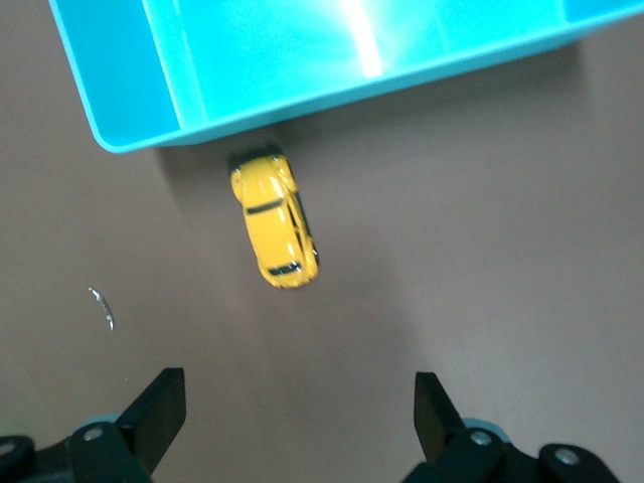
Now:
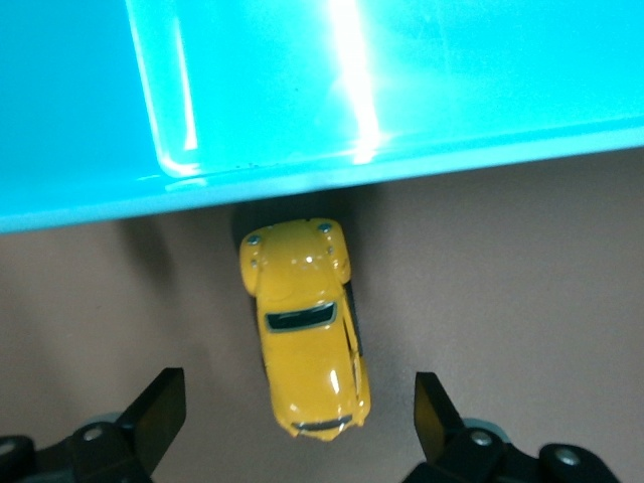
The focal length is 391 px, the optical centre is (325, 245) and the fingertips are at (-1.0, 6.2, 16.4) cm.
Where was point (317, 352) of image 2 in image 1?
[275, 224]
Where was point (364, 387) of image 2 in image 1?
[310, 251]
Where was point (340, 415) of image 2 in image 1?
[293, 261]
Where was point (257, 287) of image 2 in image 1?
[241, 195]
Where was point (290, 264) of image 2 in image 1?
[257, 179]
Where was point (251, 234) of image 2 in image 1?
[236, 167]
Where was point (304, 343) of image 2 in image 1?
[267, 220]
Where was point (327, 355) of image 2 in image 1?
[280, 226]
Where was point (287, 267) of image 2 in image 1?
[255, 181]
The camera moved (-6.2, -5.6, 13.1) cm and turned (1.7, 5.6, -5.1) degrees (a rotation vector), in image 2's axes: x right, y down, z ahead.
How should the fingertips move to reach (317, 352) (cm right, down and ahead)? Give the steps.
Same point in image 1: (275, 224)
Lens distortion: small
Corrected for the turn = (275, 224) rotated by (-1.7, -5.6, 5.1) degrees = (237, 229)
Shift in y = 229 - 352 = -123 px
Pixels from centre = 229 - 245 = -16 px
Depth = (focal length · move down - pixels from centre · move ahead) / shift = (391 · (-5.6) - (-16) · 13.1) / (-123) = (-2189.6 - (-209.6)) / (-123) = -1980 / (-123) = 16.1 cm
Right of the camera = (x - centre x) · depth / focal length = (317 - 325) · 16.1 / 391 = -0.3 cm
Down from the camera = (y - centre y) · depth / focal length = (352 - 245) · 16.1 / 391 = 4.4 cm
Offset = (right, down, depth) - fingertips = (-0.3, 4.4, 16.1) - (-1.0, 6.2, 16.4) = (0.7, -1.8, -0.3) cm
Would the fingertips close on that exact spot? no
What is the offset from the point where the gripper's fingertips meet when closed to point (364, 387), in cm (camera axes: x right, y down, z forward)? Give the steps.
Same point in image 1: (310, 251)
Lens distortion: small
Corrected for the turn = (310, 251) rotated by (-1.7, -5.6, 5.1) degrees = (270, 260)
Shift in y = 260 - 387 = -127 px
Pixels from centre = 260 - 245 = 15 px
Depth = (focal length · move down - pixels from centre · move ahead) / shift = (391 · (-5.6) - 15 · 13.1) / (-127) = (-2189.6 - 196.5) / (-127) = -2386.1 / (-127) = 18.8 cm
Right of the camera = (x - centre x) · depth / focal length = (364 - 325) · 18.8 / 391 = 1.9 cm
Down from the camera = (y - centre y) · depth / focal length = (387 - 245) · 18.8 / 391 = 6.8 cm
Offset = (right, down, depth) - fingertips = (1.9, 6.8, 18.8) - (-1.0, 6.2, 16.4) = (2.9, 0.6, 2.4) cm
Would the fingertips close on that exact spot? no
